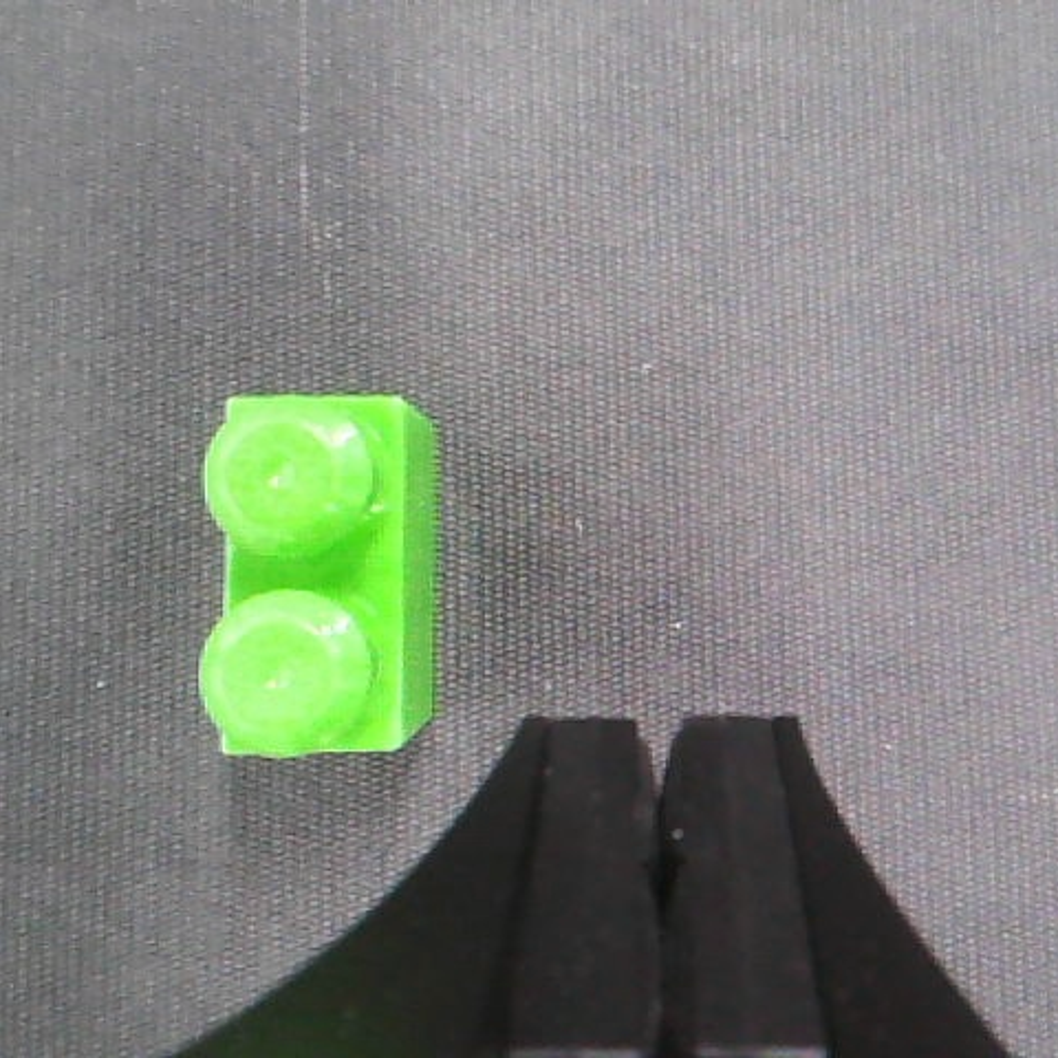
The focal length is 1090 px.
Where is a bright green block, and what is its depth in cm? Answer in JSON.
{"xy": [320, 483], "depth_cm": 18.0}
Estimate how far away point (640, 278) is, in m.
0.231
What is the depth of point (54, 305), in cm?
22.6
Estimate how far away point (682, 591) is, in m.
0.227
